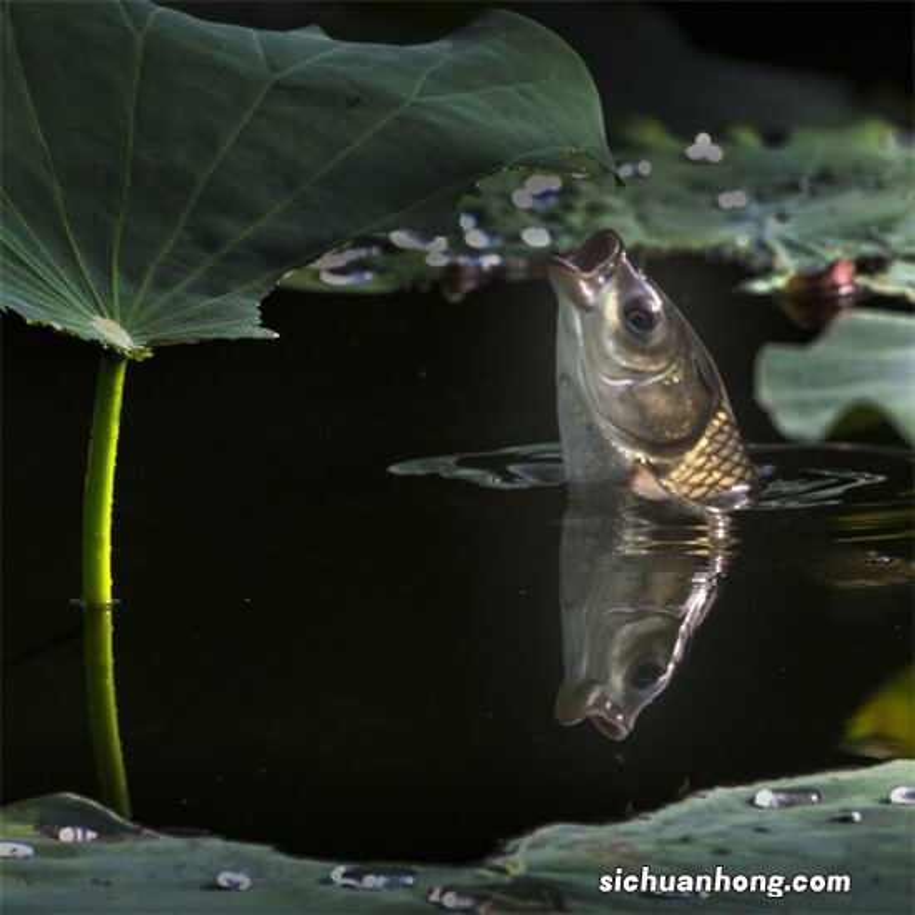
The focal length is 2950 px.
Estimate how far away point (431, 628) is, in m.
1.141
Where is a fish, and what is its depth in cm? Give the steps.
Pixel: (641, 386)
Endpoints: (571, 257), (707, 513)
Span in pixels = sqrt((707 - 571)^2 + (513 - 257)^2) = 290 px
Physical span: about 13.0 cm
Depth = focal length * physical span / span in pixels = 2950 * 13.0 / 290 = 132.2 cm
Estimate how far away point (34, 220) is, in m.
1.078
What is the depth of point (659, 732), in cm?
104.4
